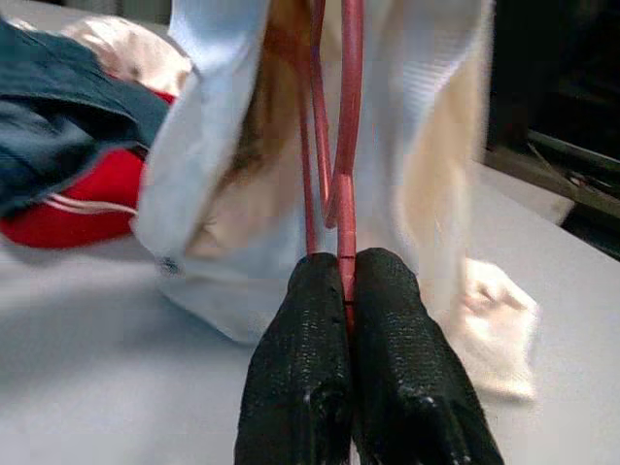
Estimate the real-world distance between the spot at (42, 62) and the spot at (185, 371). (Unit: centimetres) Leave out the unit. 28
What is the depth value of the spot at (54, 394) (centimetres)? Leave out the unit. 20
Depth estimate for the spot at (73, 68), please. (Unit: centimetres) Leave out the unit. 33
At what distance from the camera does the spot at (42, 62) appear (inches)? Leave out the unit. 12
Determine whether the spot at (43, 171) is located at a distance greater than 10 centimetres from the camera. yes
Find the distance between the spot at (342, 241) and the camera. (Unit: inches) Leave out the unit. 4
